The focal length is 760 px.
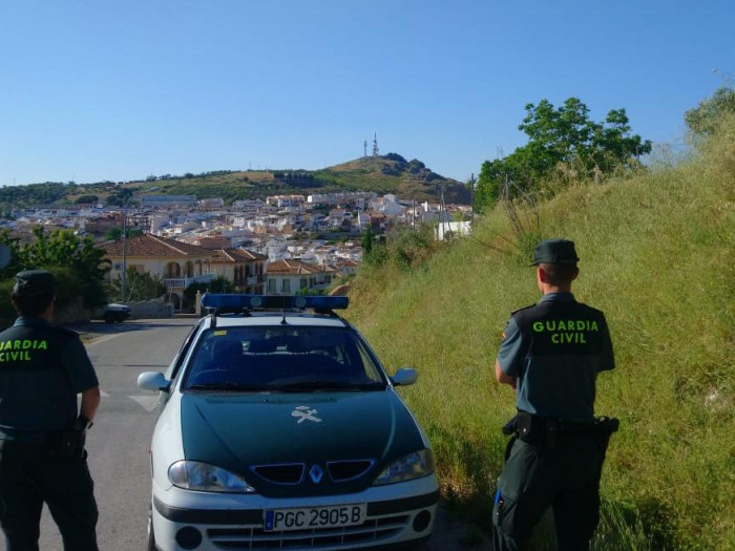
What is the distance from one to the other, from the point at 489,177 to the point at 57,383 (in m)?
35.9

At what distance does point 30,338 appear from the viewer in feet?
13.6

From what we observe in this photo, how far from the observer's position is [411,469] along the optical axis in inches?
179

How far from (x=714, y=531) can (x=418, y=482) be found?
5.42 feet

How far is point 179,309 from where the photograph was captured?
7643 cm

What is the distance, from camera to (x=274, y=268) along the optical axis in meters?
80.5

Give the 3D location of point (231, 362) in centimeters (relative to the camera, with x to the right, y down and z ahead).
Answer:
(-99, 64, 573)

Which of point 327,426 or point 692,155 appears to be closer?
point 327,426

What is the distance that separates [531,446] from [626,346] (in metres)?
2.76

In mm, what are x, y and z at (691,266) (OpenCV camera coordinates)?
(2682, -79, 6079)

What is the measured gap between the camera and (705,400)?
15.9ft

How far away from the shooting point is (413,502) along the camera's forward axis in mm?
4378

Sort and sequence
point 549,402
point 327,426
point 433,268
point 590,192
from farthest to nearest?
point 433,268, point 590,192, point 327,426, point 549,402

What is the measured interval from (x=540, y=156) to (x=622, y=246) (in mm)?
24317

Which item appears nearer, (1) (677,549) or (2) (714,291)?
(1) (677,549)

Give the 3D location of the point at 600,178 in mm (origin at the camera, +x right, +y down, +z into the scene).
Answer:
(3731, -1551, 11909)

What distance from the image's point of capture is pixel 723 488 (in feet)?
12.7

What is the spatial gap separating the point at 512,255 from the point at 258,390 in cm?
709

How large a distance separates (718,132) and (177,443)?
7471 mm

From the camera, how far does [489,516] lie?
16.9 feet

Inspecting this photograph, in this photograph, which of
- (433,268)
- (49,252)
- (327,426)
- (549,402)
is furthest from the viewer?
(49,252)

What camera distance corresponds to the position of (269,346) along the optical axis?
19.5 feet

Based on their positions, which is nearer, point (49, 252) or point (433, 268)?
point (433, 268)
